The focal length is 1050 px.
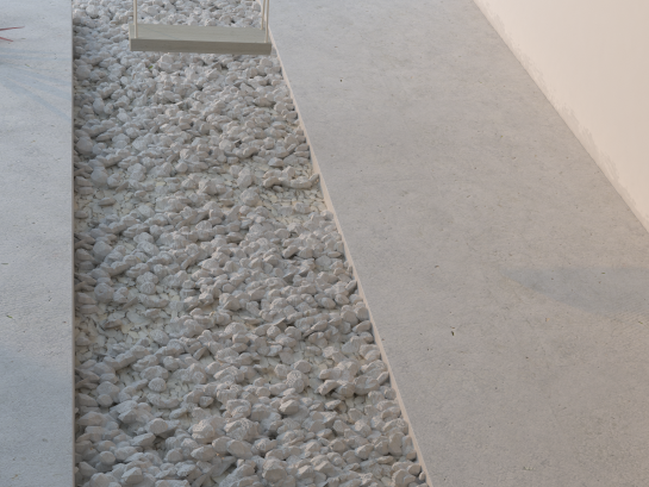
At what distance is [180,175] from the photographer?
372 centimetres

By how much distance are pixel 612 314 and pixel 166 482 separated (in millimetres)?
1498

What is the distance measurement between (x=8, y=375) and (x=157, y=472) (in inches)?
17.9

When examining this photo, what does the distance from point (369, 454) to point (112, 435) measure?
0.63m

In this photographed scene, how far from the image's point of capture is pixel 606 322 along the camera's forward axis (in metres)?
3.13

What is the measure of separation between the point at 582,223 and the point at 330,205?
2.86 ft

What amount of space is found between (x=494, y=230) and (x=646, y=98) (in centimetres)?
71

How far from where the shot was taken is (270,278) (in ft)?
10.4

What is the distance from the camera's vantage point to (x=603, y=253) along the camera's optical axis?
3.46 m

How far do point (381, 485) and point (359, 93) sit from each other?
2.13m

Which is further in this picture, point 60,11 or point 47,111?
point 60,11

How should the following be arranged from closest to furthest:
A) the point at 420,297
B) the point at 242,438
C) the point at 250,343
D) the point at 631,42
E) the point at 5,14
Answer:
the point at 242,438
the point at 250,343
the point at 420,297
the point at 631,42
the point at 5,14

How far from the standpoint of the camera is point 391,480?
2.56m

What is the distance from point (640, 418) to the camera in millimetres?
2764

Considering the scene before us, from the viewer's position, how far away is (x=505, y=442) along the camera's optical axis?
264cm

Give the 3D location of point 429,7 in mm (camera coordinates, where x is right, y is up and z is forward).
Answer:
(509, 1126, 5203)

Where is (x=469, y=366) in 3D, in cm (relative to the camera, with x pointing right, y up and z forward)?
(40, -34, 289)

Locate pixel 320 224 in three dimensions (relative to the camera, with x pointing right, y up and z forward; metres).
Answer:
(-0.01, 0.06, 3.49)

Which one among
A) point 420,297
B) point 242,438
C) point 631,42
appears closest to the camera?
point 242,438

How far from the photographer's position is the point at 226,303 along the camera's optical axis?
306 centimetres

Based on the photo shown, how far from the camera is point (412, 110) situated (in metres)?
4.23

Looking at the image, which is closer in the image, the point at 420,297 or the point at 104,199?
the point at 420,297

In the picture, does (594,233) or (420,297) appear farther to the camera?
(594,233)
